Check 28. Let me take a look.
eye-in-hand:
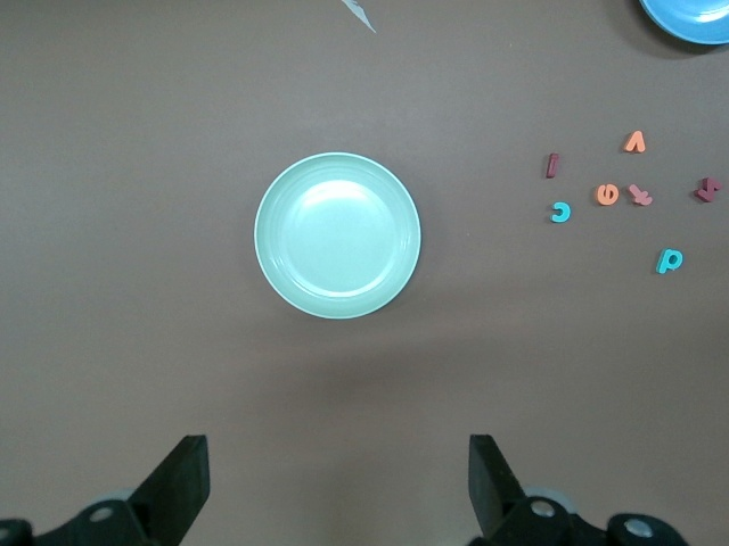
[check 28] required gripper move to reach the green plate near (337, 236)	Left 1.1 in, up 3.2 in and forward 15.3 in.
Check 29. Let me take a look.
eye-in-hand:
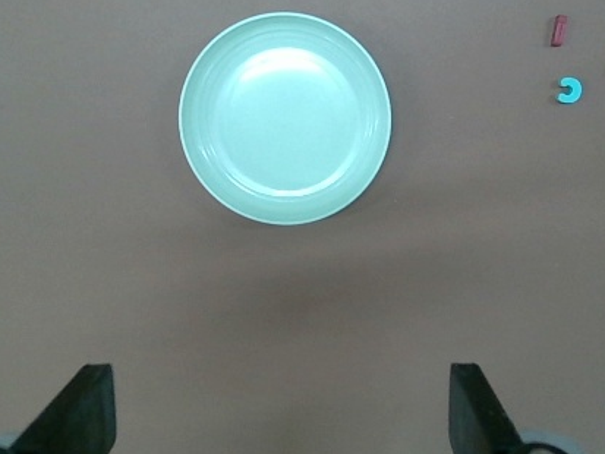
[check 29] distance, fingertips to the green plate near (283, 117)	15.7 in.
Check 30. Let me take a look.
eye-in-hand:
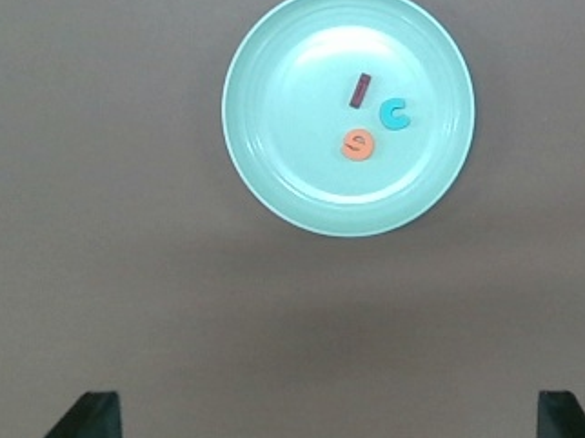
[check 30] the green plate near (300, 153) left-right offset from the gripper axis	Left 2.0 in.
